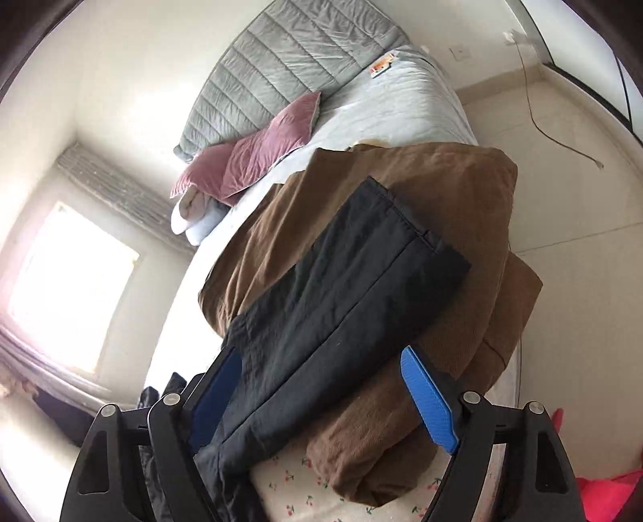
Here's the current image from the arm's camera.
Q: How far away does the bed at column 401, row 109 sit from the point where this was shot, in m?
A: 0.452 metres.
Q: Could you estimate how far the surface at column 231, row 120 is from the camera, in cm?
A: 122.1 centimetres.
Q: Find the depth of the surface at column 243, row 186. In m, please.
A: 1.175 metres.
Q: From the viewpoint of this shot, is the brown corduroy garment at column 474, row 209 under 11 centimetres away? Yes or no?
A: No.
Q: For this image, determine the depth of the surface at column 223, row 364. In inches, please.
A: 3.5 inches.
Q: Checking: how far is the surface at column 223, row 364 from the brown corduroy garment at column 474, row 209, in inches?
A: 8.1 inches.
